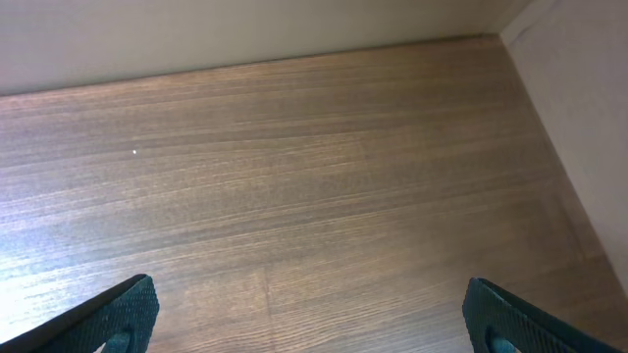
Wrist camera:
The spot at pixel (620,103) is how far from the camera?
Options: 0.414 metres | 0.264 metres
0.414 metres
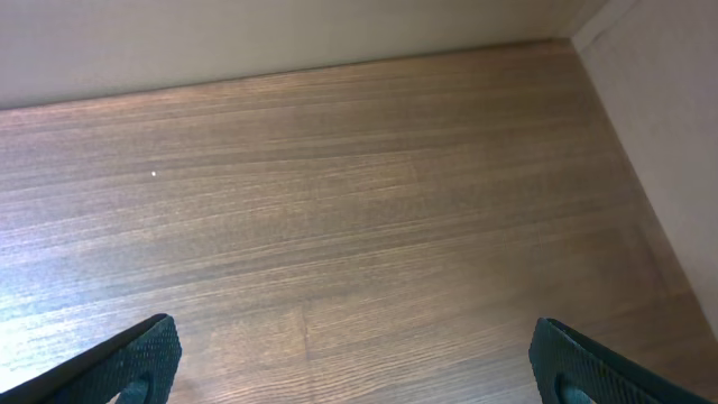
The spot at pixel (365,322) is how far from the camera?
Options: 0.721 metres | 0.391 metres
0.391 metres
